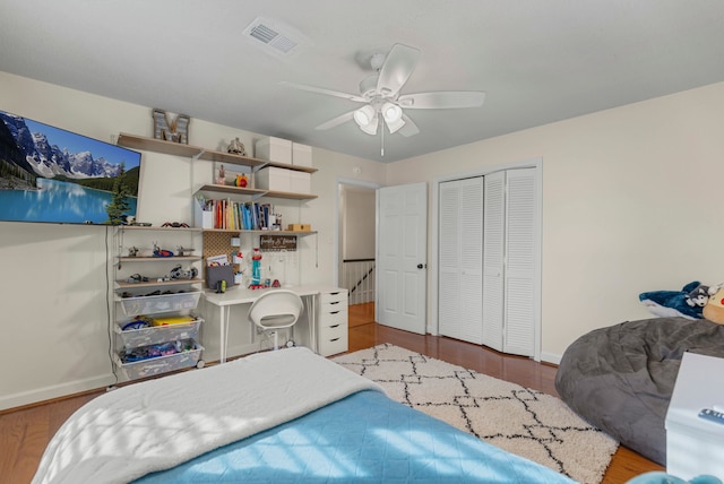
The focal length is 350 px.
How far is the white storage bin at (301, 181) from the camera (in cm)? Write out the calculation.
Endpoints: (300, 171), (300, 193)
Physical span ≈ 23.9 cm
Apparent span = 193 - 171 = 22 px
Distance = focal length · physical span / apparent span = 350 · 23.9 / 22 = 380.2 cm
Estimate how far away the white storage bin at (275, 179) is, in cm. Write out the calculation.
Endpoints: (255, 176), (291, 181)
Physical span ≈ 37.6 cm
Apparent span = √((291 - 255)² + (181 - 176)²) = 36 px
Distance = focal length · physical span / apparent span = 350 · 37.6 / 36 = 365.6 cm
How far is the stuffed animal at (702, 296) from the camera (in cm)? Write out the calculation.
Endpoints: (686, 301), (719, 287)
Physical span ≈ 26.1 cm
Apparent span = √((719 - 686)² + (301 - 287)²) = 36 px
Distance = focal length · physical span / apparent span = 350 · 26.1 / 36 = 253.8 cm
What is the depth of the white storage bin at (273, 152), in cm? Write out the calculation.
Endpoints: (253, 146), (292, 152)
Physical span ≈ 40.7 cm
Apparent span = √((292 - 253)² + (152 - 146)²) = 39 px
Distance = focal length · physical span / apparent span = 350 · 40.7 / 39 = 365.3 cm
